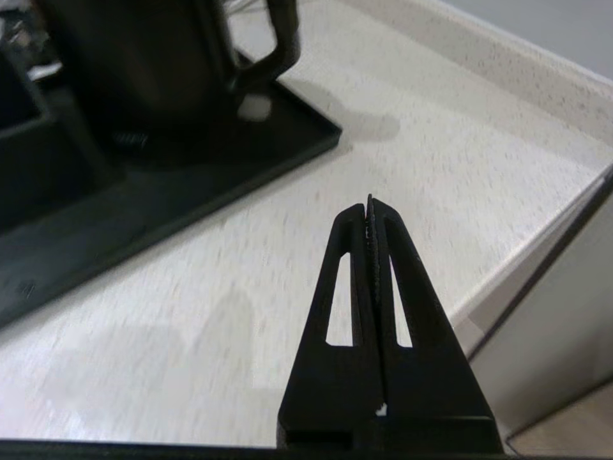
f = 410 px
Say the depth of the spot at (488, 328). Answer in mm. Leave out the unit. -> 697
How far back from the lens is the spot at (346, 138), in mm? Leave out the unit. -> 356
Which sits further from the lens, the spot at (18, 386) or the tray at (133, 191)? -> tray at (133, 191)
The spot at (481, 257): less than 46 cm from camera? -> Yes.
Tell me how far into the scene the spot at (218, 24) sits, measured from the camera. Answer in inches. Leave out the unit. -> 11.7
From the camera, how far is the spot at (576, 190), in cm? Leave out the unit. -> 31.4
